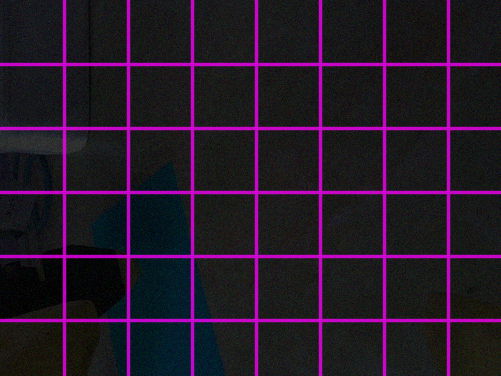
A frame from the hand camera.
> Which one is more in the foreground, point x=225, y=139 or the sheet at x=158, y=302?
Point x=225, y=139
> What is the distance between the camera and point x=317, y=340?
Approximately 7.5 inches
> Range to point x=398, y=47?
Approximately 6.1 inches
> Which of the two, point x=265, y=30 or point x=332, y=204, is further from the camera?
Point x=265, y=30
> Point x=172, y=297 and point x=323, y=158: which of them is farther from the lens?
Point x=172, y=297
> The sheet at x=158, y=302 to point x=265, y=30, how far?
Approximately 9.9 inches
